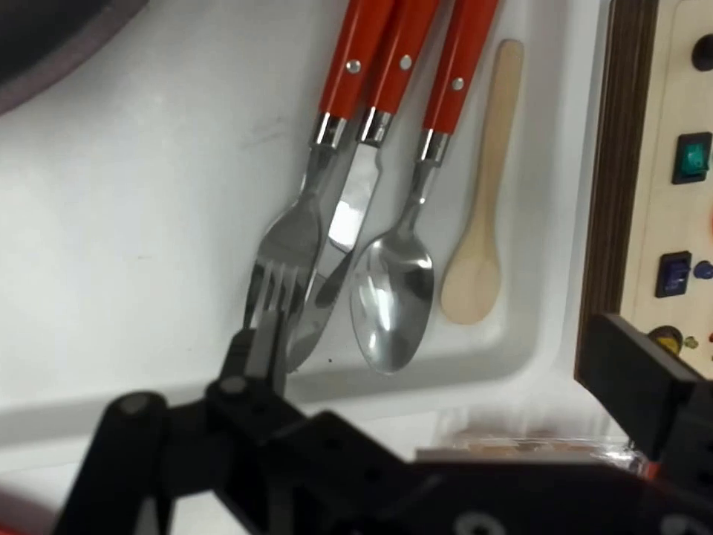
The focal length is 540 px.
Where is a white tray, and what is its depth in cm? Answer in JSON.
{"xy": [76, 238], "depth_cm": 22.3}
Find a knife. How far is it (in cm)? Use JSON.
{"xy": [349, 203], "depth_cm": 23.2}
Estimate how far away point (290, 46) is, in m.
0.211
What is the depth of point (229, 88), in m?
0.213
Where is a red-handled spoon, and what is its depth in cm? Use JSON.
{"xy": [394, 296], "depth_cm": 24.3}
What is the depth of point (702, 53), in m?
0.210
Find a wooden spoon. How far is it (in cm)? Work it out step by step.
Position in the image: (480, 245)
Opposite edges: (464, 324), (516, 40)
Size in the image = sqrt((516 - 464)^2 + (324 - 40)^2) = 289 px
Actual size ≈ 12.5 cm
Distance from the camera = focal length * actual size / size in the image = 540 * 12.5 / 289 = 23.4 cm
